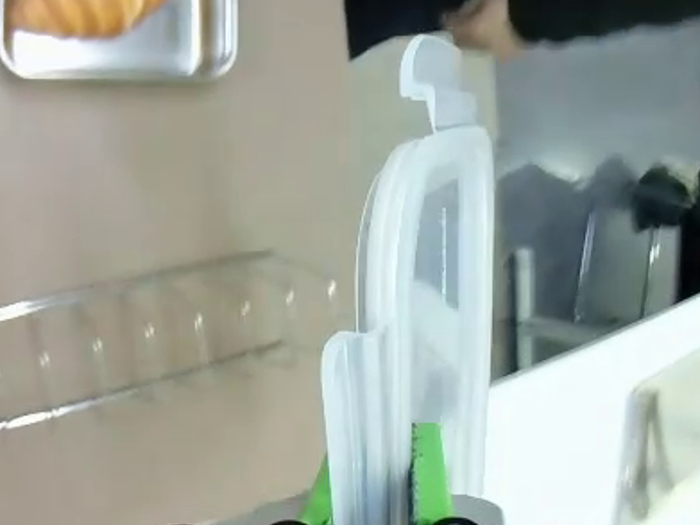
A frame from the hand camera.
Operator: Depth check: is the spot at pixel (308, 106) in front of the spot at pixel (564, 137) from the camera's point of view? Format: JSON
Robot: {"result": true}
Operator: Does the camera see the spot at pixel (634, 117) at a greater distance than the spot at pixel (294, 113)? Format: JSON
Robot: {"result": true}
Operator: What's the distance to the spot at pixel (341, 500) from the camera position? I need it in centimeters. Format: JSON
Robot: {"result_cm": 11.9}
Operator: If you measured from the camera, would the spot at pixel (632, 506) or the spot at pixel (403, 490) be closer? Format: JSON
Robot: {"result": "spot at pixel (403, 490)"}
Operator: What is the Euclidean distance between the spot at pixel (564, 137) and the spot at pixel (308, 106)? I need it in centimeters. Format: JSON
Robot: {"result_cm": 165.2}
